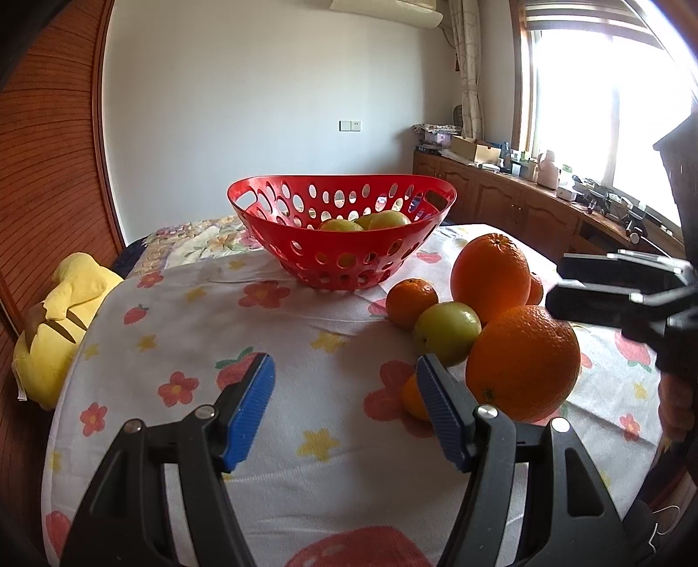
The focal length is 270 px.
Q1. Give the depth of the flowered tablecloth near (262,332) relative to the camera. (in meters)
A1. ~0.226m.

Q2. Where along the depth axis is the red perforated basket near (279,196), counting from the camera (meters)?
A2. ~0.342m.

Q3. Between the spot at pixel (454,165) and the red perforated basket near (279,196), how far is it (meters)?
A3. ~1.726m.

Q4. The spot at pixel (211,120): how much farther than the spot at pixel (232,333) (meters)?
A4. ~1.212m.

Q5. depth of the spot at pixel (145,199) relative to the spot at pixel (289,218), how much more
(in meters)
A5. ~1.189m.

Q6. Can you tell if the spot at pixel (351,120) is more than 1m away from the camera? (yes/no)
A6. Yes.

